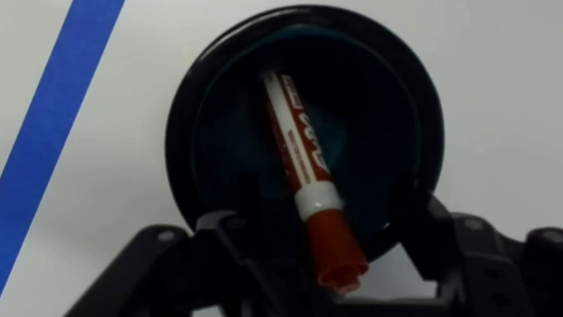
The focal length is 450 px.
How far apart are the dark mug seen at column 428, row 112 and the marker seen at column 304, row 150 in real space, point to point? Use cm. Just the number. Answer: 4.9
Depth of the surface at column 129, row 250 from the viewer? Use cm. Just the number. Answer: 10.9
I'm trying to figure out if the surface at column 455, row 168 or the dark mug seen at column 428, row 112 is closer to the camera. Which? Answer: dark mug seen at column 428, row 112
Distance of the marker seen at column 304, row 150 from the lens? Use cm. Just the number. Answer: 18.5
